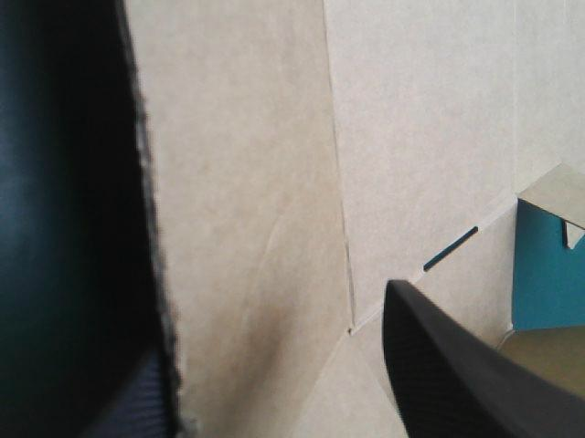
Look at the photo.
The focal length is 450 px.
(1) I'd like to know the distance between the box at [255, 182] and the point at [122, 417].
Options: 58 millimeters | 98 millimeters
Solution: 58 millimeters
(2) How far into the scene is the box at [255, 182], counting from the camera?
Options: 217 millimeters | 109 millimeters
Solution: 109 millimeters
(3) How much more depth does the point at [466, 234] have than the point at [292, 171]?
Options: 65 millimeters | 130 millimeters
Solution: 130 millimeters
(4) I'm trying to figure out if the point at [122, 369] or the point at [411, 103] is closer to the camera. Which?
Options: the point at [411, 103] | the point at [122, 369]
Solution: the point at [122, 369]
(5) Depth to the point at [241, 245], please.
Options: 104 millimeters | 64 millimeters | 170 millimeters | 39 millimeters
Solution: 104 millimeters
